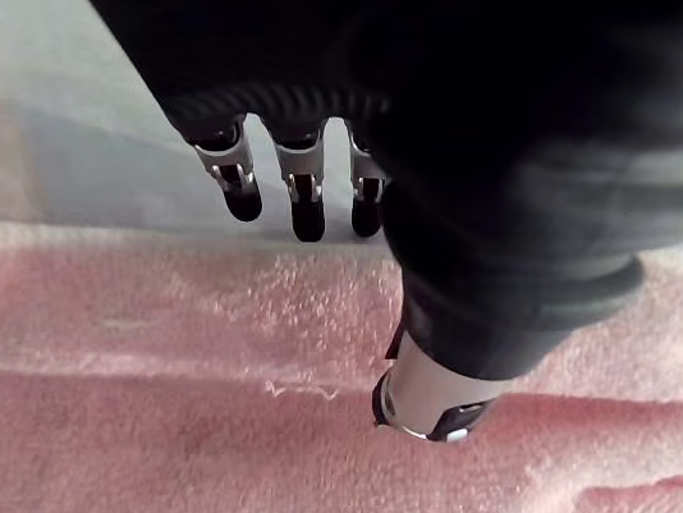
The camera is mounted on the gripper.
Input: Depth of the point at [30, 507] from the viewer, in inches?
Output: 4.6 inches from the camera.
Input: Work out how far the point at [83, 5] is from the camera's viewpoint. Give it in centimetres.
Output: Maybe 16.9 centimetres.
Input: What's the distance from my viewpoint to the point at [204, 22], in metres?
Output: Around 0.065 metres.
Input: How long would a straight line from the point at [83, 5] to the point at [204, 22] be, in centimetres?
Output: That's roughly 14.8 centimetres.
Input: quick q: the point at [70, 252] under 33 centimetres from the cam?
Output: yes
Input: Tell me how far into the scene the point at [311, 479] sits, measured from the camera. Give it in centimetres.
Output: Around 12.2 centimetres.
